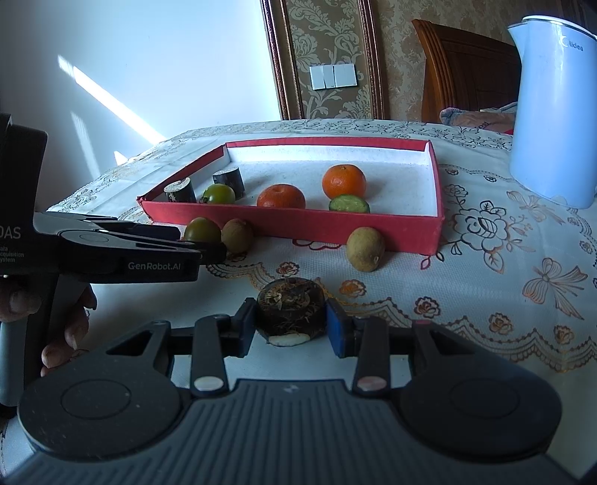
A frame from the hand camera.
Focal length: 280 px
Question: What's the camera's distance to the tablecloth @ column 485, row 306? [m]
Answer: approx. 0.143m

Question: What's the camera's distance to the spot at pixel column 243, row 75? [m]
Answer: approx. 0.857m

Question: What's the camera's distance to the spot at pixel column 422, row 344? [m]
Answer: approx. 0.070m

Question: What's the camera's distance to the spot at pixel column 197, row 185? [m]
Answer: approx. 0.379m

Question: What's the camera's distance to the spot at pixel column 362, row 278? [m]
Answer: approx. 0.188m

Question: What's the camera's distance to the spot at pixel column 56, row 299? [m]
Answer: approx. 0.125m

